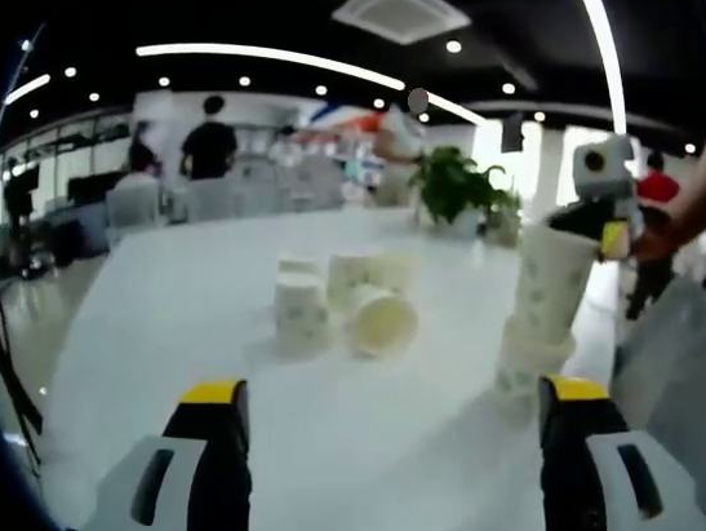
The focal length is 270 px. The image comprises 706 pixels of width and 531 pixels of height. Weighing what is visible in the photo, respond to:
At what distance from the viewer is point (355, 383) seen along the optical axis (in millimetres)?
264

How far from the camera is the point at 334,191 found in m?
2.568

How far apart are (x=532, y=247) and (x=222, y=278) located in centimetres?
50.7

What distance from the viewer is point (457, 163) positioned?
32.47 inches

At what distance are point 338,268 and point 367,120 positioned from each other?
19.554 ft

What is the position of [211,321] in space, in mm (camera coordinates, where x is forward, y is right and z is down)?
(352, -206, 78)

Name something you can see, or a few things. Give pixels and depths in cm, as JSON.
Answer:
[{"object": "white paper cups", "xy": [301, 313], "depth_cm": 27.9}, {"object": "white tabletop", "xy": [191, 323], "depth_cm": 33.8}]

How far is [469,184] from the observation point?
2.613 ft

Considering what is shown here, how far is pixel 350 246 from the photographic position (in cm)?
74.3

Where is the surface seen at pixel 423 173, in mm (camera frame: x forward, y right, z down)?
(893, 241, -319)

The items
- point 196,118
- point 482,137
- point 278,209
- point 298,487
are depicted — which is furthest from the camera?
point 482,137

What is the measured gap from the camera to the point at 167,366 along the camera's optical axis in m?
0.249

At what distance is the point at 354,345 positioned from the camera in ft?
1.071

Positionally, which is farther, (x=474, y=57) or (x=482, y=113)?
(x=482, y=113)

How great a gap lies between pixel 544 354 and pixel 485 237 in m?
0.840

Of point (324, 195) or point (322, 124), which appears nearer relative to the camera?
point (324, 195)

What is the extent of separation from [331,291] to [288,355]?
0.121m

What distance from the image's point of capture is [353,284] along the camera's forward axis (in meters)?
0.380
